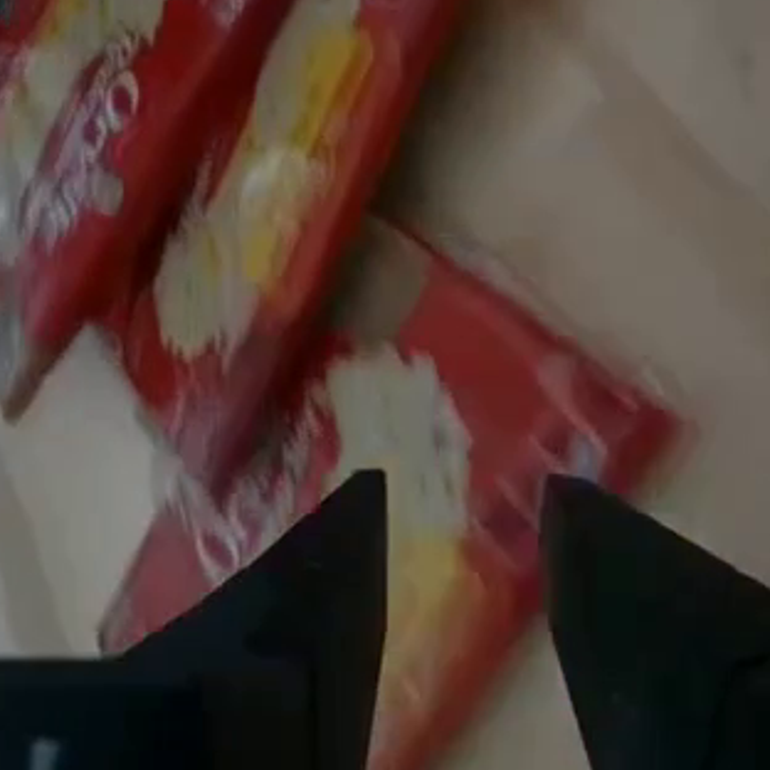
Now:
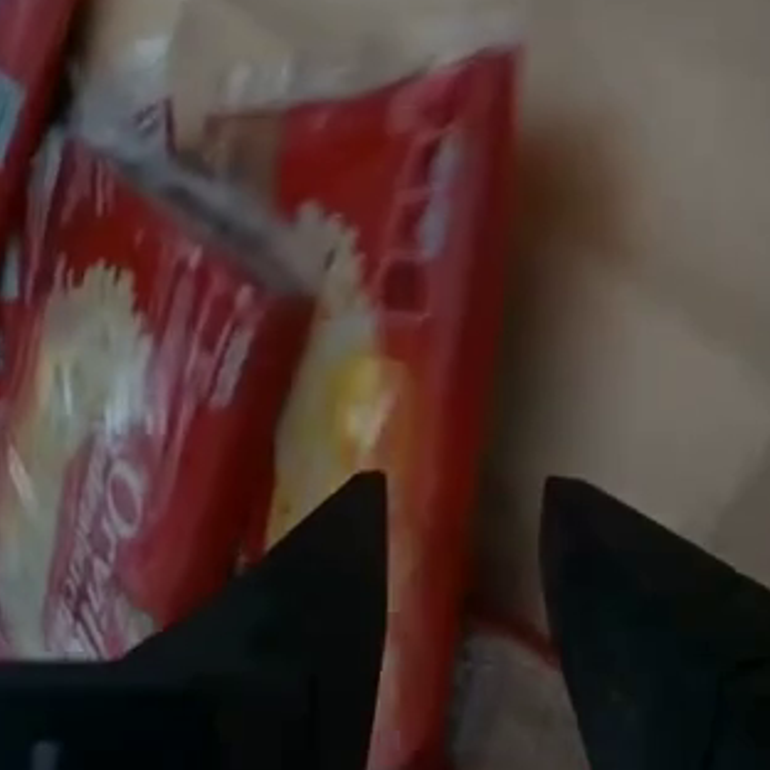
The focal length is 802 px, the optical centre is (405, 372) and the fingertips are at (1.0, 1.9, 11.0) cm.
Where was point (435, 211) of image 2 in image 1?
out of view
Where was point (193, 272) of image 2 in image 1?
out of view
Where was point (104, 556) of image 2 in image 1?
[94, 140]
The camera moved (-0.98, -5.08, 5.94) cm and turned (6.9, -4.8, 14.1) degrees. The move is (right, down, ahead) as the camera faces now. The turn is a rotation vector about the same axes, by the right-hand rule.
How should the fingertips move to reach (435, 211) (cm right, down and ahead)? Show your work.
Match in image 1: out of view, so can't triangulate
Estimated depth ≈ 12.3 cm
Right of the camera = (x - centre x) * depth / focal length = (435 - 405) * 12.3 / 802 = 0.5 cm
Down from the camera = (y - centre y) * depth / focal length = (211 - 372) * 12.3 / 802 = -2.5 cm
From the fingertips = (right, down, depth) - fingertips = (0.5, -2.5, 12.3) - (1.0, 1.9, 11.0) = (-0.5, -4.4, 1.3) cm
Would the fingertips close on that exact spot? no
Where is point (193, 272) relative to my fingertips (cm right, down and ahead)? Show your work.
Match in image 1: out of view, so can't triangulate
Estimated depth ≈ 16.3 cm
Right of the camera = (x - centre x) * depth / focal length = (193 - 405) * 16.3 / 802 = -4.3 cm
Down from the camera = (y - centre y) * depth / focal length = (272 - 372) * 16.3 / 802 = -2.0 cm
From the fingertips = (right, down, depth) - fingertips = (-4.3, -2.0, 16.3) - (1.0, 1.9, 11.0) = (-5.3, -3.9, 5.3) cm
Would the fingertips close on that exact spot? no
